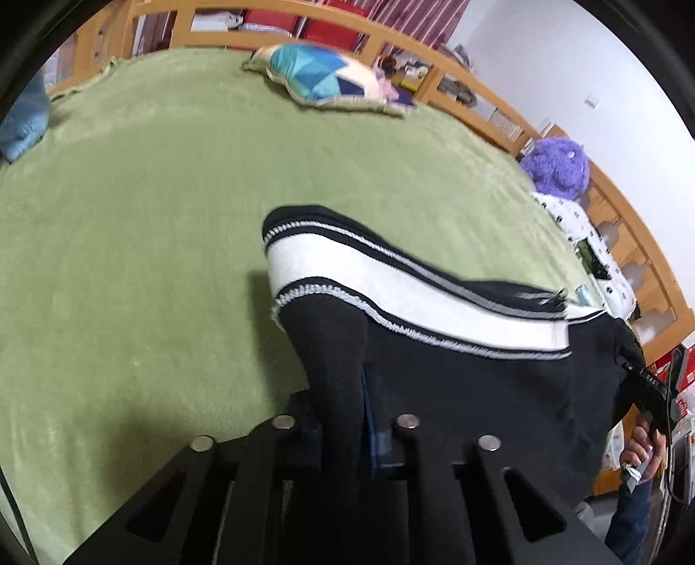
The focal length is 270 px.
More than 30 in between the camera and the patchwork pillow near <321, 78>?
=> No
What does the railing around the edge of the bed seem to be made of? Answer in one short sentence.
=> It seems to be made of light-colored wood.
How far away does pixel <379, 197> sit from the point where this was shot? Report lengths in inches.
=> About 11.2 in
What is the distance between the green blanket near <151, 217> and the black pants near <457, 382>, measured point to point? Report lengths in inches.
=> About 10.0 in
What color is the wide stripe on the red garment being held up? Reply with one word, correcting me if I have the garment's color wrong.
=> Black
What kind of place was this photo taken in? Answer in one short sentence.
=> It looks like a bedroom, with a bed covered in a green sheet or blanket.
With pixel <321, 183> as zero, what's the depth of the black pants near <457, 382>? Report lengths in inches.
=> About -3.9 in
